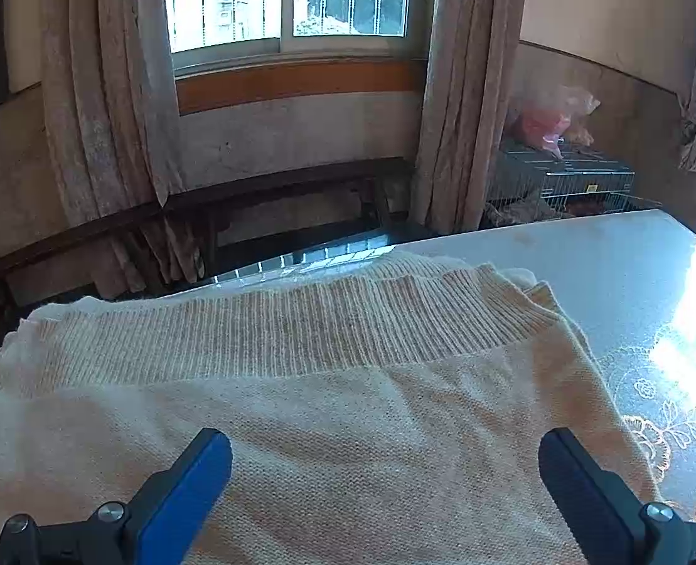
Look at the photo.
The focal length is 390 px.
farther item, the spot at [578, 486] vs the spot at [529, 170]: The spot at [529, 170]
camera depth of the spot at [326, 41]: 4 feet
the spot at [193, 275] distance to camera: 4 feet
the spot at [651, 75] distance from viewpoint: 5 feet
